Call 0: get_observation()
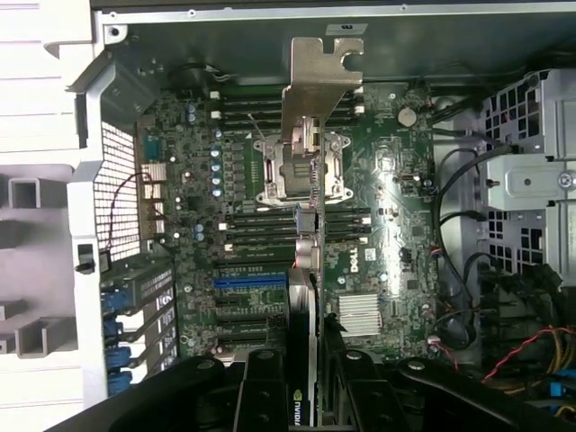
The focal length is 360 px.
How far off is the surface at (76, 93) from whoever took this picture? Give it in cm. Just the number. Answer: 23.7
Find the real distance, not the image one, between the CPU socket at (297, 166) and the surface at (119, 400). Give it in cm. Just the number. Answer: 31.4
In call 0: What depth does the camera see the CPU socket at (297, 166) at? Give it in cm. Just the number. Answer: 37.5
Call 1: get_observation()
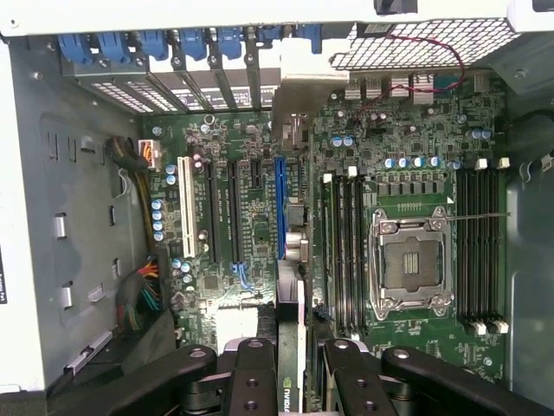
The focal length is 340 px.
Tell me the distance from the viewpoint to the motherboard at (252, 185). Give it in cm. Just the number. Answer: 30.1
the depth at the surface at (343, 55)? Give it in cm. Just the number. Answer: 23.0
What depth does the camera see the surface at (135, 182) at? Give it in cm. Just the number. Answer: 28.5
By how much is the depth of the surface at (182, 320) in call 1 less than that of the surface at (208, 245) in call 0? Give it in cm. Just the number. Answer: 6.9
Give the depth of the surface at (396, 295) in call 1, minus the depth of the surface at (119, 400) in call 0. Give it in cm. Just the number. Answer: 22.9
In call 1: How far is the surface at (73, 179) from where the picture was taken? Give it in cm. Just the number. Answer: 19.6
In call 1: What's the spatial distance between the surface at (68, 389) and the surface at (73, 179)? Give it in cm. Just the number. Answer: 11.2
